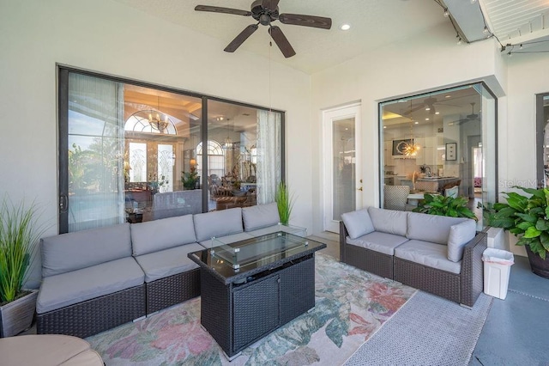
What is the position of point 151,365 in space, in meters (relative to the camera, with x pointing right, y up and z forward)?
(-0.91, -1.35, 1.82)

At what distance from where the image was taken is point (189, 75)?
3.53 meters

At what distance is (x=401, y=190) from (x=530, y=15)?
2.65 meters

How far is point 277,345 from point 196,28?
13.1ft

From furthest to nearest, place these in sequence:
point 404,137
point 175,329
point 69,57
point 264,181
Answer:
point 404,137
point 264,181
point 69,57
point 175,329

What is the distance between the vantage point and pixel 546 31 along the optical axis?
10.3 feet

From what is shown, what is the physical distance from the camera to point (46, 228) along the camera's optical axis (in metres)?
2.60

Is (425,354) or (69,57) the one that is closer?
(425,354)

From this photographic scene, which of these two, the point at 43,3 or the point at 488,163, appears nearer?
the point at 43,3

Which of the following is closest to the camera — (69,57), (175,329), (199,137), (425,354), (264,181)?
(425,354)

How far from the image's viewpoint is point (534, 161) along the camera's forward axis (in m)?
3.75

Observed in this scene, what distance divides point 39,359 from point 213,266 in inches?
41.6

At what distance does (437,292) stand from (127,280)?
10.5 feet

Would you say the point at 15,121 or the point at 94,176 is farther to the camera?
the point at 94,176

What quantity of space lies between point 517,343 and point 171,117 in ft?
14.5

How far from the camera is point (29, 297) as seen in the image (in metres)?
2.22

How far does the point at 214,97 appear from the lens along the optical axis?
153 inches

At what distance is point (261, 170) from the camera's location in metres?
4.63

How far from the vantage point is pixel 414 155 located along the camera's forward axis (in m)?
5.21

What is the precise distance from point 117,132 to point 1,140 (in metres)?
1.00

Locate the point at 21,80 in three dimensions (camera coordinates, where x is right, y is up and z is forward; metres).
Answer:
(-2.50, 1.02, 2.44)

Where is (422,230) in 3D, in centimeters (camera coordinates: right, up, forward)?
(200, -64, 332)

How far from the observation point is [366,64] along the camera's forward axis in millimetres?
4270
